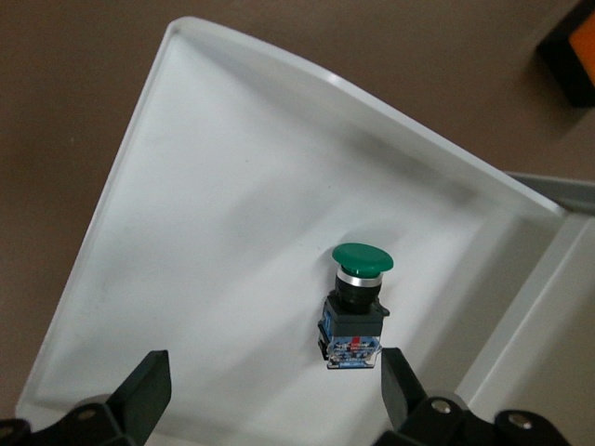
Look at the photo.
1. how much further forward from fingertips to the tray at (273, 373)
88 mm
2. On which side, left or right, of the fingers is the green-capped button at (358, 296)?
right
3. Teleop question: on the wrist feed, do I drive up or down to aim at the tray at (273, 373)?
down
4. How far does the camera sit from the green-capped button at (358, 296)?
224 mm
